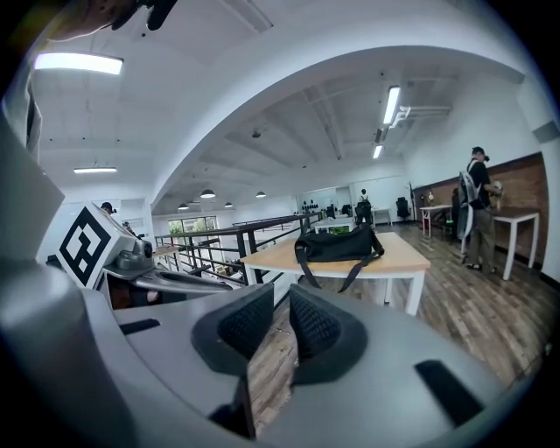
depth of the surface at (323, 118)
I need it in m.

2.900 metres

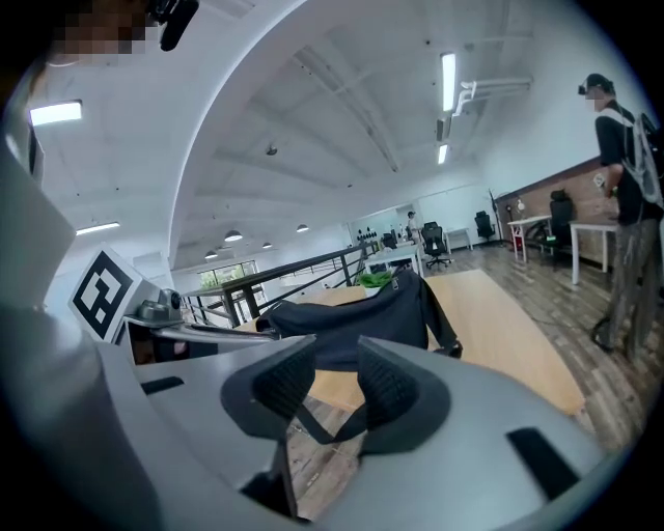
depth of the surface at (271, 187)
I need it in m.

4.456 metres

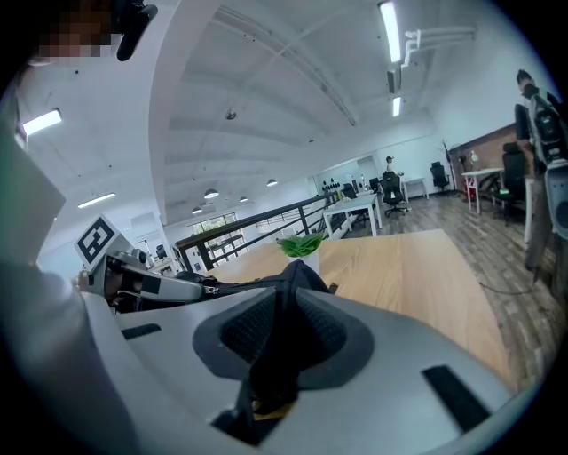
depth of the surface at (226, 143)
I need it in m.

3.726 metres

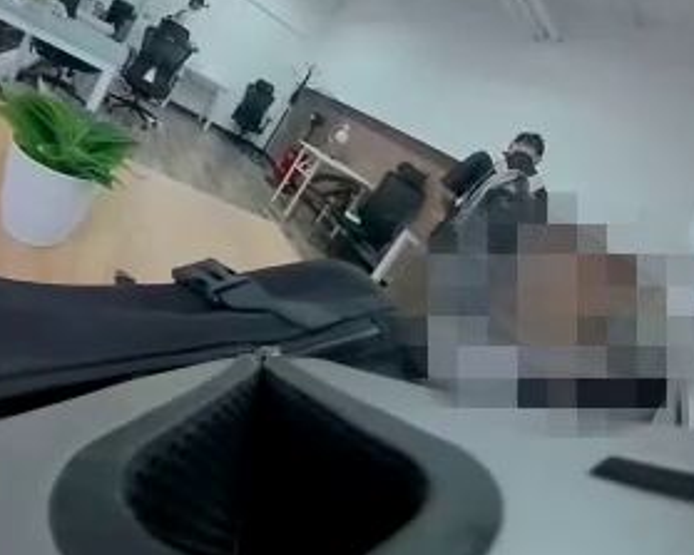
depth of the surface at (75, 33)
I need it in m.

1.423 metres

